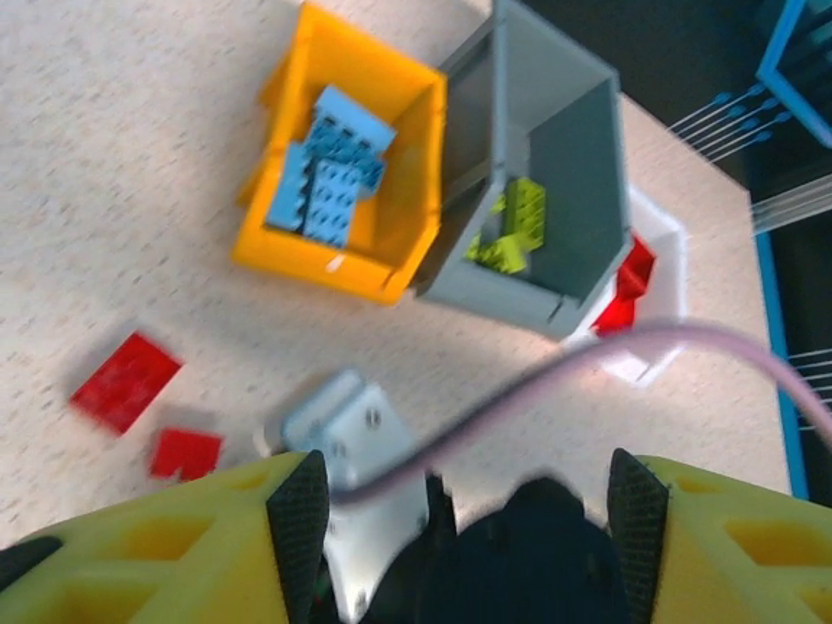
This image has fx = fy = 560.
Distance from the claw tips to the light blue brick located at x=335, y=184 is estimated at 0.334 m.
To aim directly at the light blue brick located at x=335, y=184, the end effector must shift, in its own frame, down.
